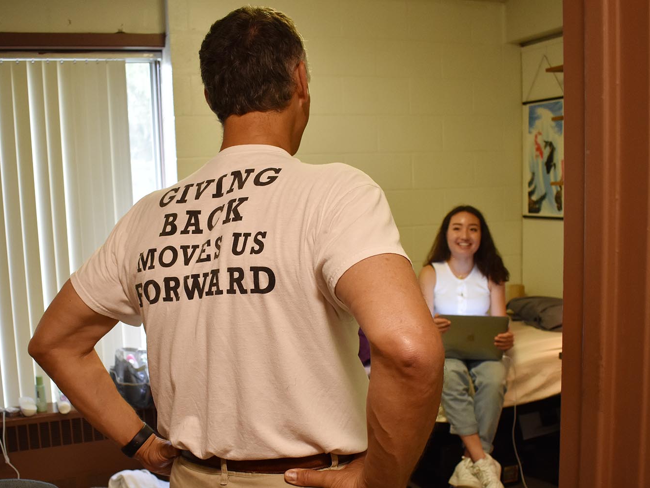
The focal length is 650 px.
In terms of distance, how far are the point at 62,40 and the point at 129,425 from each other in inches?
105

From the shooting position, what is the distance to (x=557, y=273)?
13.9 ft

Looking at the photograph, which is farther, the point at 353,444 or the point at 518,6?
the point at 518,6

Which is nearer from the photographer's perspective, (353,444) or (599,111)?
(599,111)

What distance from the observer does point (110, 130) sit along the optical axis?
3461 millimetres

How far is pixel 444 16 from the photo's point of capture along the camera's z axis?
404cm

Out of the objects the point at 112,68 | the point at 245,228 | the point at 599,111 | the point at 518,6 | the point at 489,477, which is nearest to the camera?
the point at 599,111

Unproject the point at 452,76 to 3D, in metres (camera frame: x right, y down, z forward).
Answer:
(0.80, -1.06, 4.11)

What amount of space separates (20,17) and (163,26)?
0.73 meters

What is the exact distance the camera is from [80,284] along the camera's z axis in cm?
118

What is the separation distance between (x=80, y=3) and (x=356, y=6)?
5.02 feet

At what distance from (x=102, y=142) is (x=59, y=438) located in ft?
5.07

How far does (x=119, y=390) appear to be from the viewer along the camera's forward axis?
3.27m

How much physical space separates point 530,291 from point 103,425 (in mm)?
3692

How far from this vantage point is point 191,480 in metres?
1.09

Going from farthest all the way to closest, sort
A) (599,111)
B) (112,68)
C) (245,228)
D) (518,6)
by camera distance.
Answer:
(518,6), (112,68), (245,228), (599,111)

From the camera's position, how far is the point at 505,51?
14.1 feet

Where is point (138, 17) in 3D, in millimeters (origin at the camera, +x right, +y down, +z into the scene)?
(-1015, -1230, 3490)

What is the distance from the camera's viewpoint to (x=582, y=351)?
2.31ft

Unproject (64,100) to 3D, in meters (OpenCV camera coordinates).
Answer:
(-1.37, -0.76, 3.37)

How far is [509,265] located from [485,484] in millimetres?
1975

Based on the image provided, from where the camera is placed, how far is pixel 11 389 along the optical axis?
3396mm

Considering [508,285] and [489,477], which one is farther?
[508,285]
